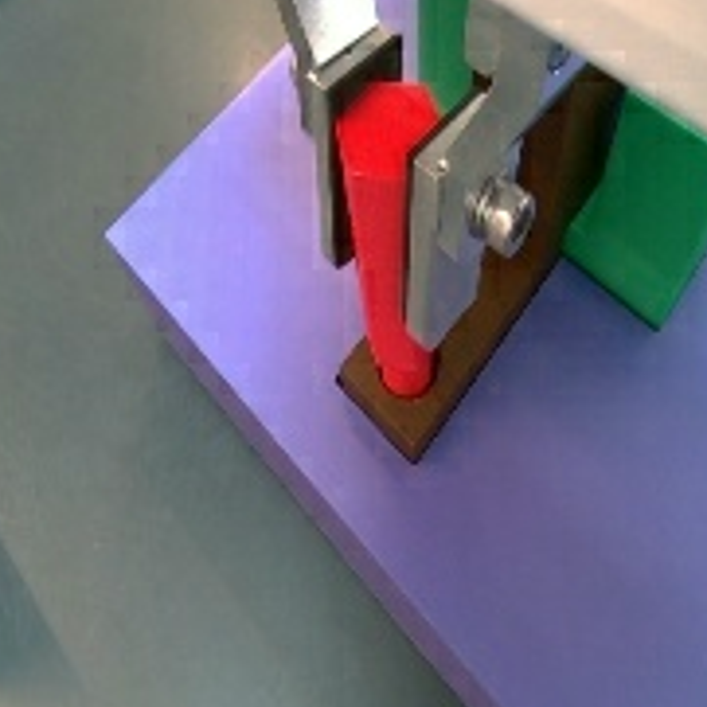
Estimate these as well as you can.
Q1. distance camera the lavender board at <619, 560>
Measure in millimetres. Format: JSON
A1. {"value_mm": 163}

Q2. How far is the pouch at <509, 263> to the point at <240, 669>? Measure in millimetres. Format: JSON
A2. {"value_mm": null}

